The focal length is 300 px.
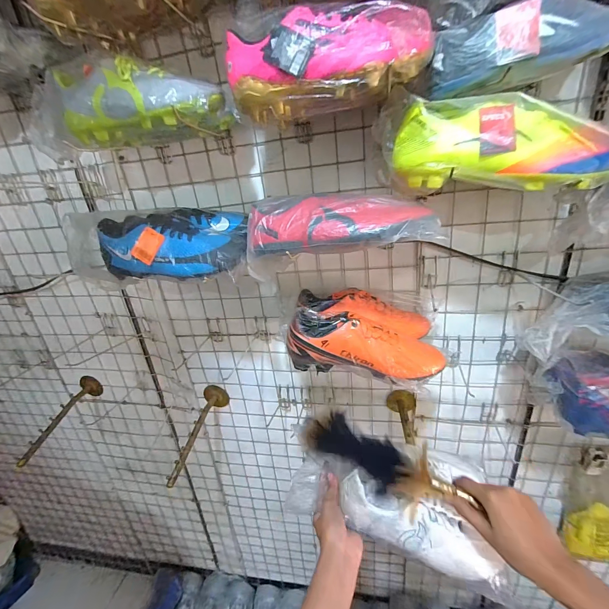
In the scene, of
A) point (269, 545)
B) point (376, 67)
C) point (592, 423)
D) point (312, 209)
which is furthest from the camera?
point (269, 545)

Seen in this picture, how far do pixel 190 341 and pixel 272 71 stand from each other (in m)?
0.63

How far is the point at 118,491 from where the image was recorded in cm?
118.1

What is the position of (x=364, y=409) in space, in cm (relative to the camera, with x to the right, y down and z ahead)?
(15.5, 27.4, 78.9)

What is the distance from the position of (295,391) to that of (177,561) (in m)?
1.11

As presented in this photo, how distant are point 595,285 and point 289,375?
62.1 cm

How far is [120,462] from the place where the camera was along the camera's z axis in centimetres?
109.2

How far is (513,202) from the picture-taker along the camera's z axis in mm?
541

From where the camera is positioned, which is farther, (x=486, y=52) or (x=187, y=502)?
(x=187, y=502)

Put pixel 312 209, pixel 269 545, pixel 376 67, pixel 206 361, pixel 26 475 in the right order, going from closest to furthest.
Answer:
pixel 376 67 → pixel 312 209 → pixel 206 361 → pixel 269 545 → pixel 26 475

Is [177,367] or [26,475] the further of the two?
[26,475]

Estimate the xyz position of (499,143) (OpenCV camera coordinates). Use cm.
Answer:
(22.6, -18.7, 35.1)

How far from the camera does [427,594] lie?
3.336 ft

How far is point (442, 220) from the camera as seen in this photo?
569mm

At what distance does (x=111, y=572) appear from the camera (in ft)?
4.43

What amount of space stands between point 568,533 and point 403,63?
112.9cm

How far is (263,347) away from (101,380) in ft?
1.83

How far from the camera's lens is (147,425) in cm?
97.9

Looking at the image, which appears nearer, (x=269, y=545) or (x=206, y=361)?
(x=206, y=361)

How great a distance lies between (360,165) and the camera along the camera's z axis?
0.56 metres

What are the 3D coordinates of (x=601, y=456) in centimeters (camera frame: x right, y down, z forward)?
(63.3, 32.5, 64.6)

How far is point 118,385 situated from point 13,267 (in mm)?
416

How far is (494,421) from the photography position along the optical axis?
73.1 cm
